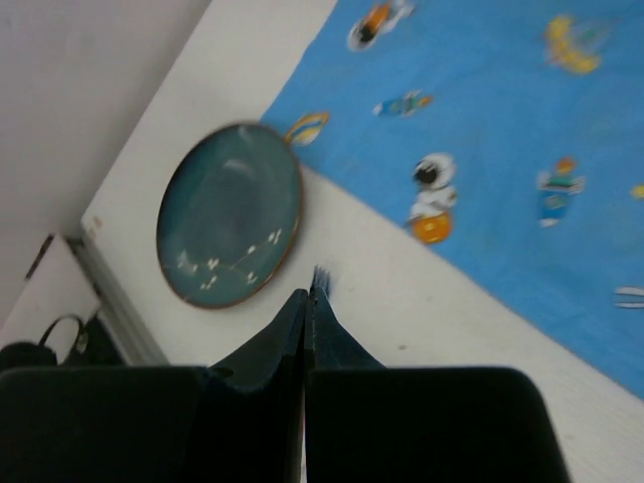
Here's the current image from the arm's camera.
Query: If you were aiming the camera, would you swing it right or left to put the cloth at 528,85 dead centre?
Result: Right
Query: If this image were projected onto a see-through screen, is the cloth at 528,85 on the left or right for viewers behind the screen?
Result: Left
